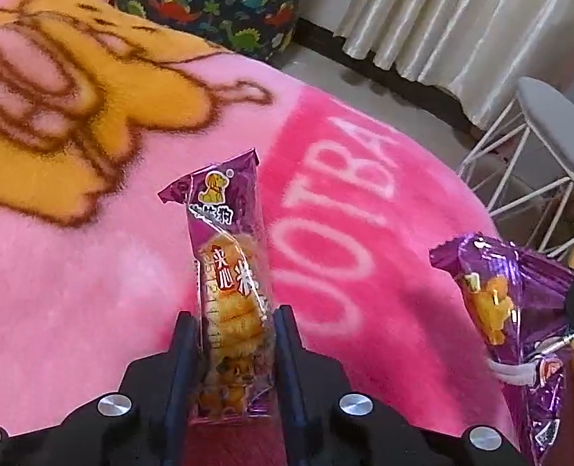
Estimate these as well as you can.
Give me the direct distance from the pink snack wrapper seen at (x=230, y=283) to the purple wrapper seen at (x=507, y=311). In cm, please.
8.2 centimeters

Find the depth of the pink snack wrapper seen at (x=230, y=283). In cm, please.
12.0 centimeters

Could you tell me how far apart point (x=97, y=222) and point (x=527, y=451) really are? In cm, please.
16.7 centimeters

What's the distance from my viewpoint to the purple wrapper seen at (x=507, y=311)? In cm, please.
11.2 centimeters

